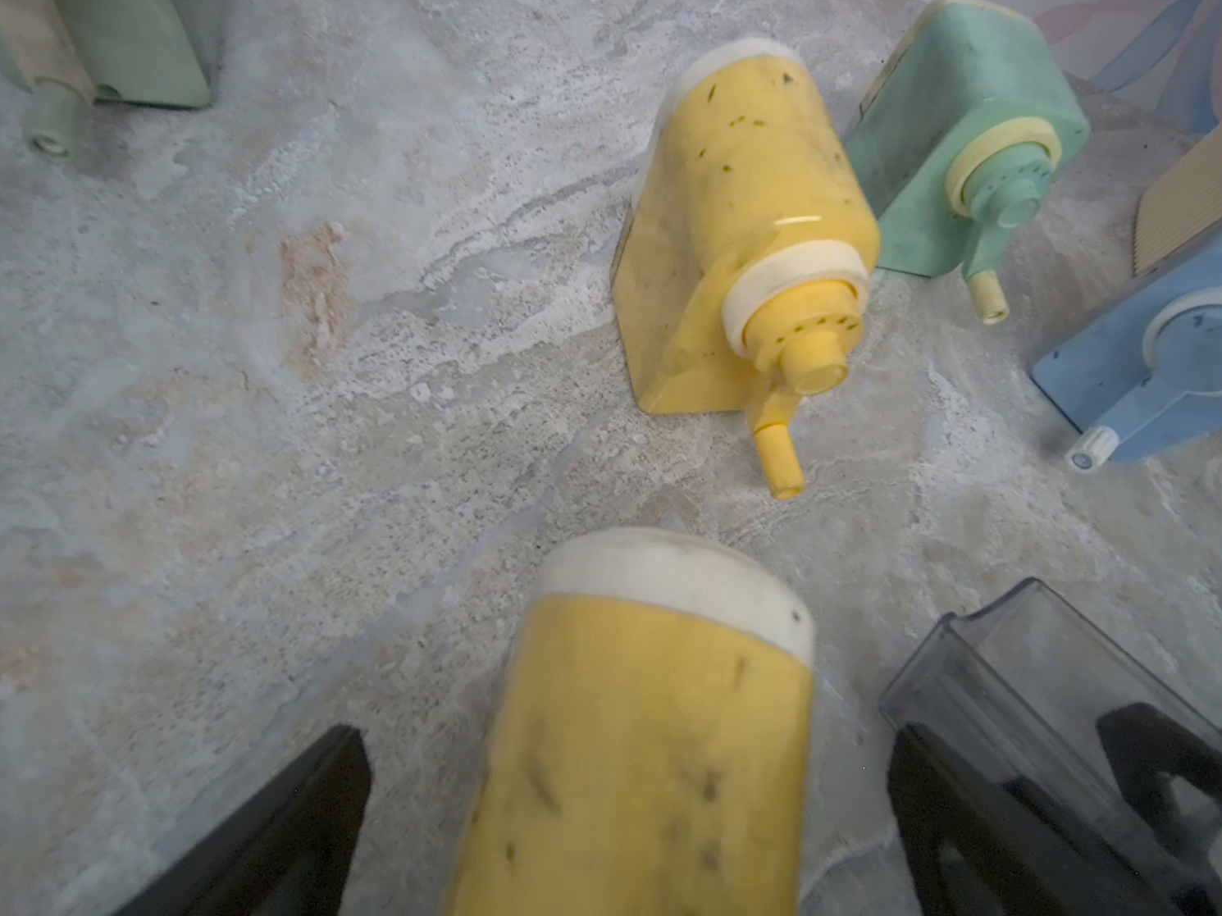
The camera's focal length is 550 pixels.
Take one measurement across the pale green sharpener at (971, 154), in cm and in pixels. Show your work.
Real span ≈ 8.0 cm
Endpoints: (862, 104), (1047, 189)
Span in pixels = √((1047 − 862)² + (189 − 104)²) = 204 px
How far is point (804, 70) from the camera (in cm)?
13.9
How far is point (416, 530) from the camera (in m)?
0.151
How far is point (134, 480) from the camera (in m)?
0.139
